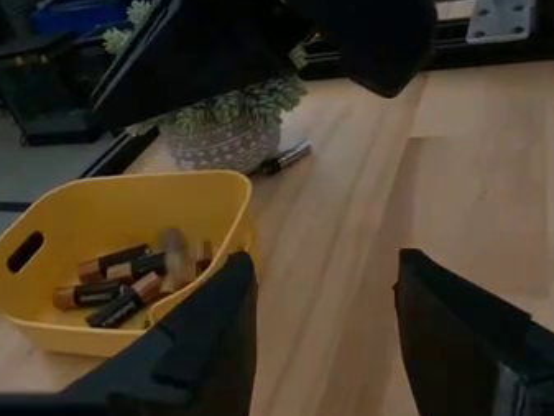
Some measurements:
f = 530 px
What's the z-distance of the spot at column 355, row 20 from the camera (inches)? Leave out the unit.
5.3
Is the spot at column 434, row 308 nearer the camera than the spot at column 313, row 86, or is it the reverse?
spot at column 434, row 308
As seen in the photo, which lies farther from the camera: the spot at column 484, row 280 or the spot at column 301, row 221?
spot at column 301, row 221
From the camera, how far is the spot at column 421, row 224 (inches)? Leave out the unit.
12.6
